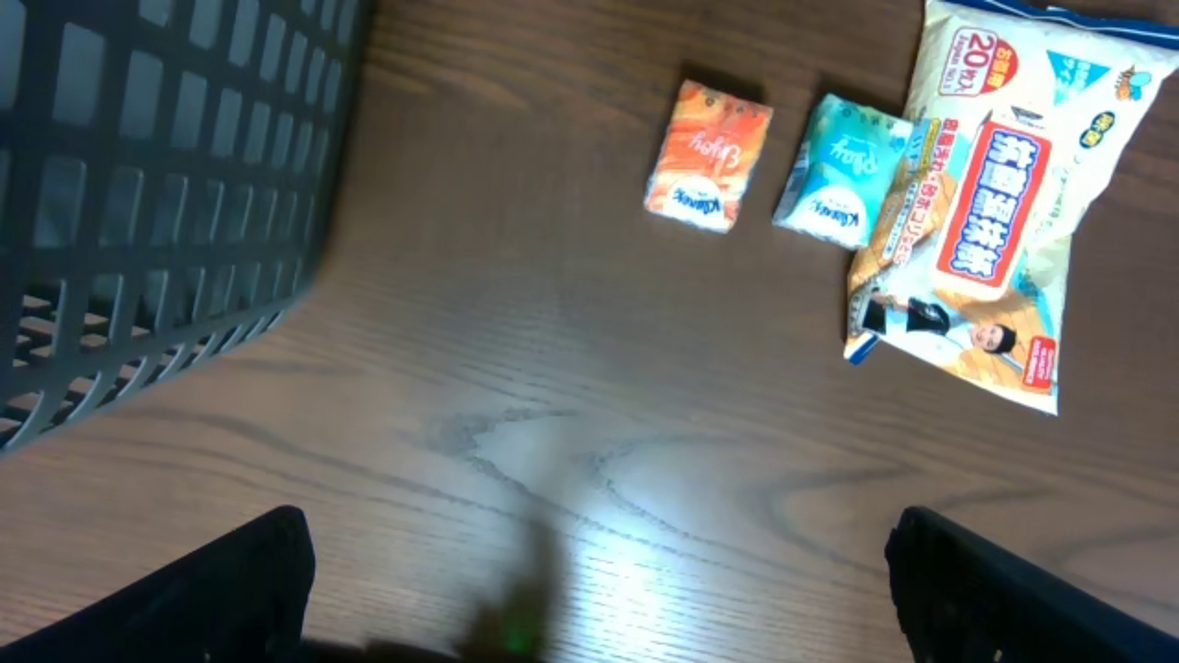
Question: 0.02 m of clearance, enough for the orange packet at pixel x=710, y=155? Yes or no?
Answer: No.

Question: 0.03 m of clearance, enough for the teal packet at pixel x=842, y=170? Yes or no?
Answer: No.

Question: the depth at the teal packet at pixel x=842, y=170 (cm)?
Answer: 32.6 cm.

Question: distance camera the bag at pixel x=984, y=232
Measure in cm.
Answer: It's about 32.3 cm away.

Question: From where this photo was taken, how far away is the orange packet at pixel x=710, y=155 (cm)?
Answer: Roughly 33.2 cm.

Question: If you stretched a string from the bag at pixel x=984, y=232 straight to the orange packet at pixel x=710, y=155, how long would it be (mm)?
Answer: Best guess: 155 mm.

